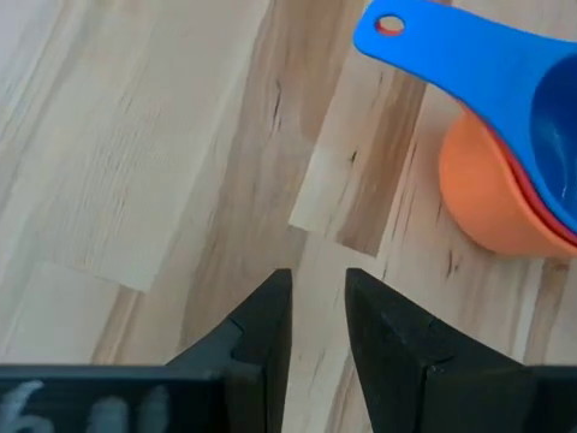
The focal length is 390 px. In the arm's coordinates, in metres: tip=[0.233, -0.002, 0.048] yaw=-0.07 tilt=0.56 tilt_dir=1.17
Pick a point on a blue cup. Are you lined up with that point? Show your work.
Blue cup: pixel (573, 143)
Going straight down, the gripper lands at: (283, 288)
Gap right in the picture ~ 0.137 m
Gap up in the picture ~ 0.067 m
Picture right, in the arm's axes = (cos(yaw), sin(yaw)) = (cos(-0.07), sin(-0.07)) = (0.998, -0.070)
Picture up, in the arm's axes = (-sin(yaw), cos(yaw)) = (0.070, 0.998)
Move = gap right * picture right + gap up * picture up = 0.137 * (0.998, -0.070) + 0.067 * (0.070, 0.998) = (0.141, 0.057) m
Goal = tip + move = (0.233, -0.002) + (0.141, 0.057) = (0.374, 0.055) m
Length of the move = sqrt(0.141**2 + 0.057**2) = 0.152 m
Lined up (within 0.02 m)? 0.152 >= 0.02, so no
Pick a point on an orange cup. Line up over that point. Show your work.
Orange cup: pixel (491, 206)
Going straight down, the gripper lands at: (283, 288)
Gap right in the picture ~ 0.078 m
Gap up in the picture ~ 0.032 m
Picture right, in the arm's axes = (cos(yaw), sin(yaw)) = (cos(-0.07), sin(-0.07)) = (0.998, -0.070)
Picture up, in the arm's axes = (-sin(yaw), cos(yaw)) = (0.070, 0.998)
Move = gap right * picture right + gap up * picture up = 0.078 * (0.998, -0.070) + 0.032 * (0.070, 0.998) = (0.080, 0.026) m
Goal = tip + move = (0.233, -0.002) + (0.080, 0.026) = (0.313, 0.024) m
Length of the move = sqrt(0.080**2 + 0.026**2) = 0.084 m
Lined up already (within 0.02 m)? 0.084 >= 0.02, so no
